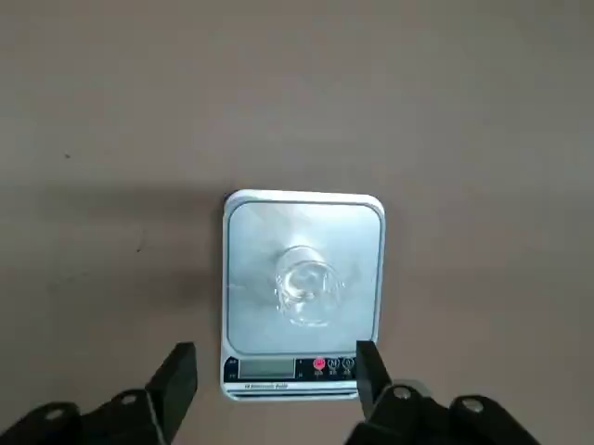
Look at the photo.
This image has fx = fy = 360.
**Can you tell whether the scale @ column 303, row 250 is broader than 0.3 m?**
no

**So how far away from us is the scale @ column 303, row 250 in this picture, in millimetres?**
313 mm

